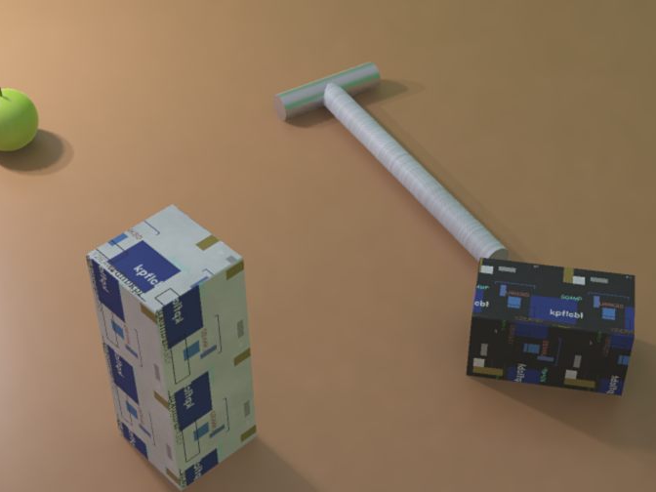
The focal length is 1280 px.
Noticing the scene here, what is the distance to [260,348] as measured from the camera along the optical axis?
105.0 cm

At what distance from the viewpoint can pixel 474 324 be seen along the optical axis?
0.986 m

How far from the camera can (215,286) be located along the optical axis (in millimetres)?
849

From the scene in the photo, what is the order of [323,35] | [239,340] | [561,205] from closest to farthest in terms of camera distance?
[239,340] < [561,205] < [323,35]

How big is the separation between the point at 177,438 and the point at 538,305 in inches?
11.64

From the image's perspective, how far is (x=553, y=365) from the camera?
1.000 m

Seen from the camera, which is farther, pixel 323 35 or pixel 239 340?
pixel 323 35

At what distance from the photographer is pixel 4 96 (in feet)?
3.991

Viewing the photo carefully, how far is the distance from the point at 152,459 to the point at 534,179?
46.6 centimetres

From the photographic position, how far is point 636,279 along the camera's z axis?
43.54 inches

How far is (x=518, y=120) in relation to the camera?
1.273 meters

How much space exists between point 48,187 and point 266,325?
0.279 m

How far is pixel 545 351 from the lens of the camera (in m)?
0.992

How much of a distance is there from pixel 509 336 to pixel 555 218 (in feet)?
0.697

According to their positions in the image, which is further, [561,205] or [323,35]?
[323,35]

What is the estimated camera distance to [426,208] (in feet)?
3.821

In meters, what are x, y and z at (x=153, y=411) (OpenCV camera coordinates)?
(-0.124, 0.117, 0.907)

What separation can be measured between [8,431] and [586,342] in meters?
0.450

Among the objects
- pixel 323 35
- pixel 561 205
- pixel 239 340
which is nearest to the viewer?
pixel 239 340

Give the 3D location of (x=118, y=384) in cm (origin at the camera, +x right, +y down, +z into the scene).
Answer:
(-15.3, 10.1, 93.4)

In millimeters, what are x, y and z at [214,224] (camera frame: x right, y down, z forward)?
(-104, -20, 1164)

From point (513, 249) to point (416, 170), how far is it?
0.118 m
